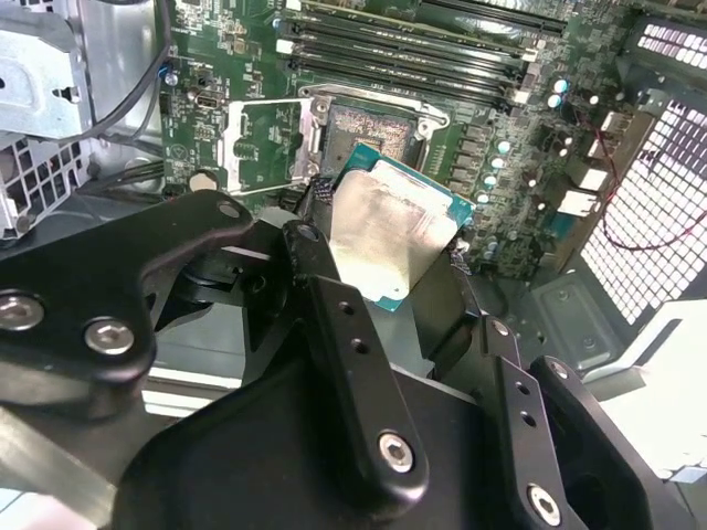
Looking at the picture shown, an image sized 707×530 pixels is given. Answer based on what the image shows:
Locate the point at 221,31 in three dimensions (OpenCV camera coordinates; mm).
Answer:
(-80, -143, 268)

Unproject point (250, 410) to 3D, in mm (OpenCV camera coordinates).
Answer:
(-15, 22, 65)

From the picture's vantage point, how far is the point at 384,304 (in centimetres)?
16.3

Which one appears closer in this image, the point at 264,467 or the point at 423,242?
the point at 264,467

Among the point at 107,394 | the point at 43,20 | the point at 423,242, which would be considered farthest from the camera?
the point at 43,20

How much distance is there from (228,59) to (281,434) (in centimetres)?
27.2

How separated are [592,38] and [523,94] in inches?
2.12

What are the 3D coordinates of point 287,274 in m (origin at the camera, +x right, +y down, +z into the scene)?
(-0.015, 0.003, 0.102)

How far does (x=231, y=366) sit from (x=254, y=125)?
164mm

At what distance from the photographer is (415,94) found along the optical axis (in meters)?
0.286

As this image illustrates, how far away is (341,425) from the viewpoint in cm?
6.4

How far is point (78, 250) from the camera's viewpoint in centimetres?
7.1

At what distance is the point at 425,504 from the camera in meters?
0.063

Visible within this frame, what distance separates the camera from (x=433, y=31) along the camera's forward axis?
261 millimetres

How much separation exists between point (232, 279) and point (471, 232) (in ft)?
0.840

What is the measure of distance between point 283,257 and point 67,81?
0.590 ft

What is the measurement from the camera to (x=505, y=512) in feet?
0.209

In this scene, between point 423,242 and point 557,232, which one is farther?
point 557,232

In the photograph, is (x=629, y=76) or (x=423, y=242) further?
(x=629, y=76)

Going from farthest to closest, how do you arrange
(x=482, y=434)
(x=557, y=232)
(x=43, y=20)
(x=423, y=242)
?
(x=557, y=232) → (x=43, y=20) → (x=423, y=242) → (x=482, y=434)

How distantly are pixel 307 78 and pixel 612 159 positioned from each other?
0.208 meters

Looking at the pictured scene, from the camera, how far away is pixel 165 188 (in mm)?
325

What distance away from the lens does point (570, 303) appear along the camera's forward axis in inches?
11.50
